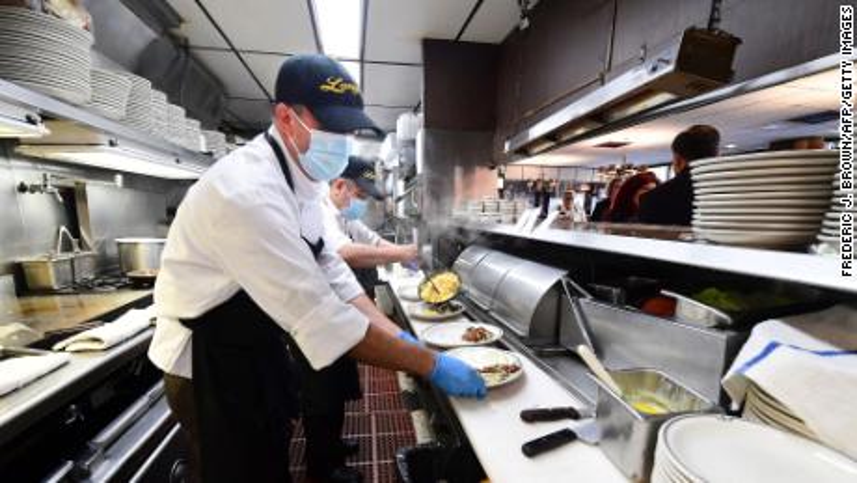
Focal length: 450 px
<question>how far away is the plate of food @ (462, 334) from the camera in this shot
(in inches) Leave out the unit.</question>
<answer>58.1</answer>
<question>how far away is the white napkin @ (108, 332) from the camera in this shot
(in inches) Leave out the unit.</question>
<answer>54.0</answer>
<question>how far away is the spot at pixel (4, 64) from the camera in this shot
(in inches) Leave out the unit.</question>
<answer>50.7</answer>
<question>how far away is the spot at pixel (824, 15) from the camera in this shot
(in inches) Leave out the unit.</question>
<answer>40.0</answer>
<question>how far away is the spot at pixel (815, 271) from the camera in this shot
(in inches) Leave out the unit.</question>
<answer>25.3</answer>
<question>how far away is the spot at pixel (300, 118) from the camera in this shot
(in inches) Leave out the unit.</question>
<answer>47.8</answer>
